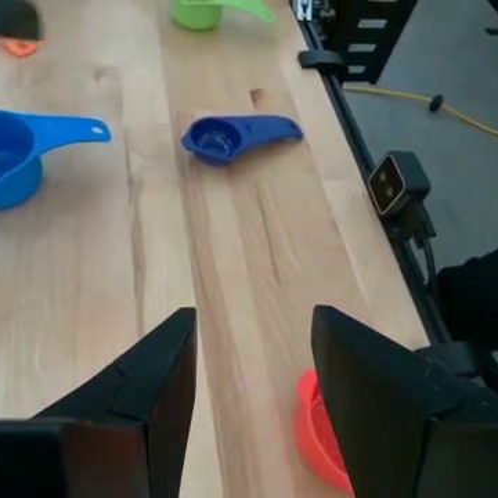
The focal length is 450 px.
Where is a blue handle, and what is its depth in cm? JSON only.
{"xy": [61, 130], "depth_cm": 37.8}
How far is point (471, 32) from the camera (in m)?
2.197
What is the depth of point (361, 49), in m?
0.755
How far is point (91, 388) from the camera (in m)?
0.066
